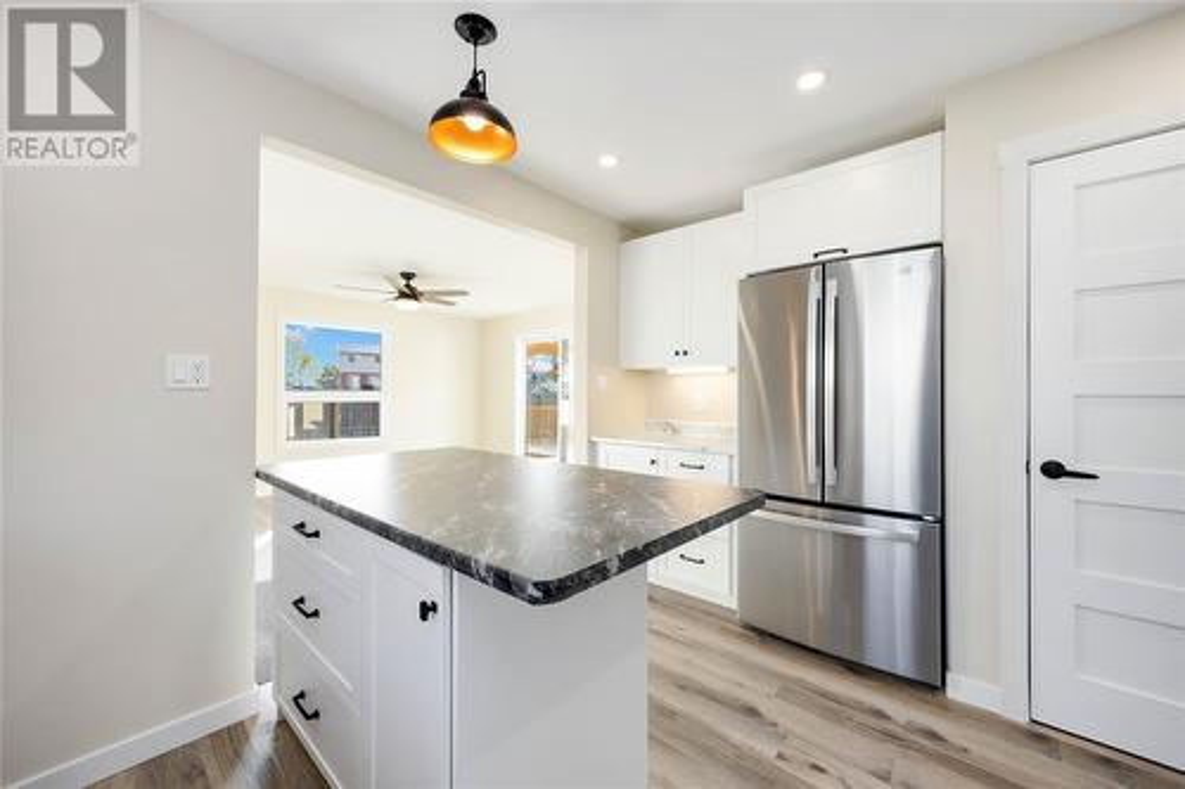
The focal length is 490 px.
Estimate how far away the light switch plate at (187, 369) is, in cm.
172.6
